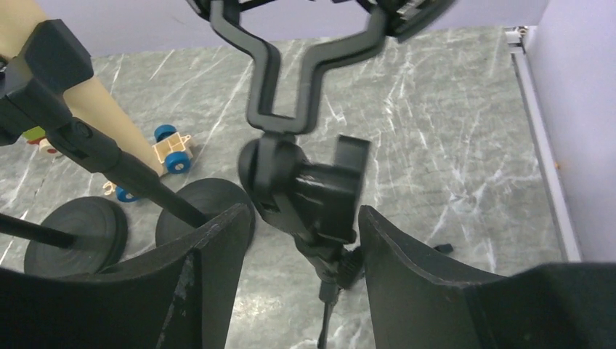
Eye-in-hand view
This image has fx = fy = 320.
**Which is nearer in depth, point 110,174 or point 303,35?
(A) point 303,35 (B) point 110,174**
(B) point 110,174

**Distance of point 388,265 from the lens?
(A) 33.5 cm (B) 13.8 cm (C) 21.5 cm (D) 8.8 cm**
(D) 8.8 cm

**Ranking point 333,174 and point 598,178 by distance from the camera, which comes out farther?
(A) point 598,178 (B) point 333,174**
(A) point 598,178

**Point 469,203 is how far from the camera?
(A) 30.9 cm (B) 17.2 cm**
(A) 30.9 cm

**What is the true 3D distance from point 303,35 to point 598,178?
(A) 8.6 cm (B) 38.2 cm (C) 23.2 cm (D) 14.1 cm**
(B) 38.2 cm

